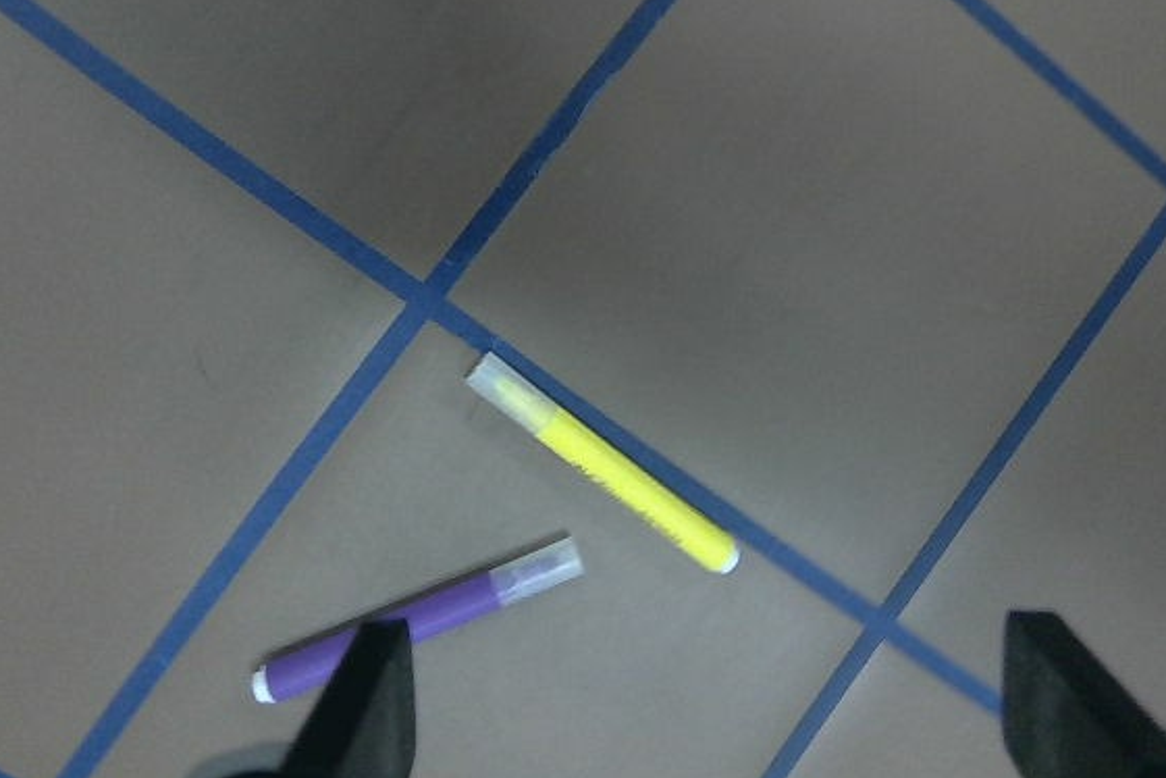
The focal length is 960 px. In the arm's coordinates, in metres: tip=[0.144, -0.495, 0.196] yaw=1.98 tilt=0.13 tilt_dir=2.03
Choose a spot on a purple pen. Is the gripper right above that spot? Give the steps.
Purple pen: pixel (300, 670)
Where the gripper would land: (590, 394)
Error right in the image ≈ -0.106 m
Error up in the image ≈ -0.094 m
Image right, in the arm's axes = (cos(yaw), sin(yaw)) = (cos(1.98), sin(1.98)) = (-0.398, 0.917)
Image up, in the arm's axes = (-sin(yaw), cos(yaw)) = (-0.917, -0.398)
Move = error right × image right + error up × image up = -0.106 × (-0.398, 0.917) + (-0.094) × (-0.917, -0.398) = (0.128, -0.060) m
Target = tip + move = (0.144, -0.495) + (0.128, -0.060) = (0.272, -0.555) m
Distance to move = √(0.128² + (-0.060)²) = 0.141 m
Lined up (within 0.02 m)? 0.141 ≥ 0.02, so no
